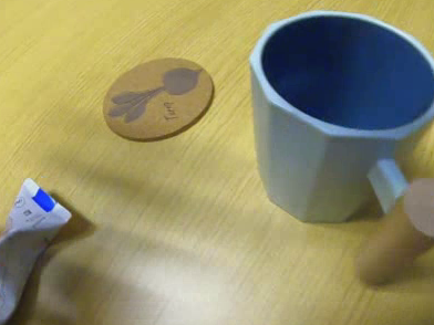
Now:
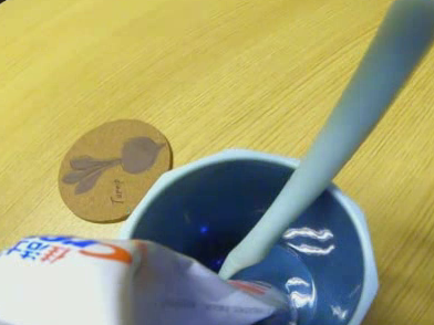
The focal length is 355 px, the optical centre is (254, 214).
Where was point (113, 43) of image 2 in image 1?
[116, 12]
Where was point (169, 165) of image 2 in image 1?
[211, 84]
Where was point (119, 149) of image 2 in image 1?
[159, 80]
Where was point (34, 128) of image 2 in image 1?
[59, 86]
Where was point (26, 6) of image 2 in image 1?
[2, 4]
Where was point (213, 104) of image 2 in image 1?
[233, 40]
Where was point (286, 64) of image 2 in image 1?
[282, 8]
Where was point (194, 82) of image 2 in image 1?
[209, 27]
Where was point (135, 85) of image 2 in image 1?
[154, 37]
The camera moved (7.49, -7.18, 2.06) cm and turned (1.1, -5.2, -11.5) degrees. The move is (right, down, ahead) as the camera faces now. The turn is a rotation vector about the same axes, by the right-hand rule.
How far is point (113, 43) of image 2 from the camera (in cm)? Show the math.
Match in image 1: (116, 12)
Lens distortion: too large to triangulate
Depth by eye ≈ 31.0 cm
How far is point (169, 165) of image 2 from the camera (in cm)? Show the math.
Match in image 1: (211, 84)
Lens distortion: too large to triangulate
Depth by eye ≈ 24.6 cm
